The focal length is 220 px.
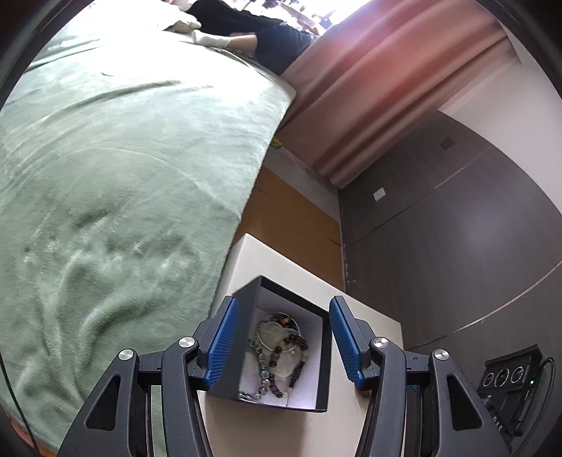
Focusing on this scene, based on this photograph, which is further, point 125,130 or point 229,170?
point 229,170

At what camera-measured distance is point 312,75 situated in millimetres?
1079

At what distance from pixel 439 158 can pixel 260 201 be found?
1.086 metres

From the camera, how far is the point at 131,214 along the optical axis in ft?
0.624

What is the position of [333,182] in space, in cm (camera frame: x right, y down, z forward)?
(41.3, -49.5, 165.3)

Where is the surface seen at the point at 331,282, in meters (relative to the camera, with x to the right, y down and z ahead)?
(0.260, 0.199, 1.106)

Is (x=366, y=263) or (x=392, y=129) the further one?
(x=392, y=129)

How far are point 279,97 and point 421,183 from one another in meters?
0.899

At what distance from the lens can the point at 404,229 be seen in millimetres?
1001

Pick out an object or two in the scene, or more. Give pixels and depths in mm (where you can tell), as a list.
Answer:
- pale cream counter (365, 316)
- silver chain (261, 376)
- green bedspread (116, 183): 189 mm
- thin silver bangle (272, 333)
- dark beaded bracelet (281, 366)

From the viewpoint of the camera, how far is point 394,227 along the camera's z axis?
107.0 centimetres

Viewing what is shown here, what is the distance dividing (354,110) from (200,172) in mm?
1331

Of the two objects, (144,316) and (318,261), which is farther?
(318,261)

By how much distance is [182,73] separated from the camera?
41.6 cm

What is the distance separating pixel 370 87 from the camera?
104.5 centimetres

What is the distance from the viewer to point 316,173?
1.636 m

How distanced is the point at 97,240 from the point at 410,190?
1.350m

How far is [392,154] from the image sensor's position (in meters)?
1.362
